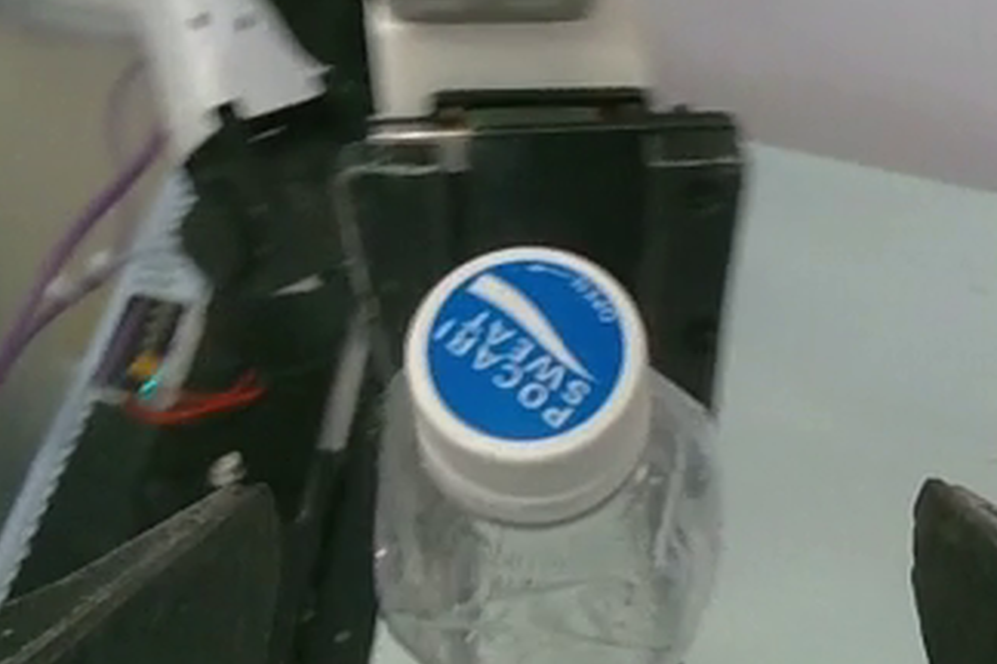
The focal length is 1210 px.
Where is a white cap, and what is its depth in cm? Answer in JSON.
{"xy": [530, 348], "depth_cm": 14.8}
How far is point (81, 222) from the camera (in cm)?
62.8
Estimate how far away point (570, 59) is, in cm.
25.7
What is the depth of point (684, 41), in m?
0.822
